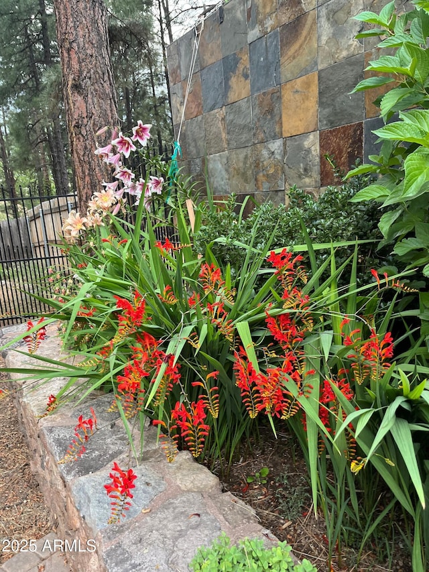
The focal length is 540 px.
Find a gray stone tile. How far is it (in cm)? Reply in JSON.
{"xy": [100, 499], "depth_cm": 162.5}
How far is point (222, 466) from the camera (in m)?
1.814
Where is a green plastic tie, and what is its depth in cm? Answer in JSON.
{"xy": [173, 167], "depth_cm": 259.9}
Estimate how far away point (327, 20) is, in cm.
257.9
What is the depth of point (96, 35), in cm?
337.4
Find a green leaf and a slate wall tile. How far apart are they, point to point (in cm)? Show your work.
Green leaf: pixel (408, 453), depth ≈ 134.0 cm
Slate wall tile: pixel (340, 93), depth ≈ 256.7 cm
Gap in the image plane ≈ 134.2 cm
Depth gap = 256.7 − 134.0 = 122.7 cm
Straight-line distance = √(gap in the image plane² + depth gap²) = √(134.2² + 122.7²) = 181.8 cm
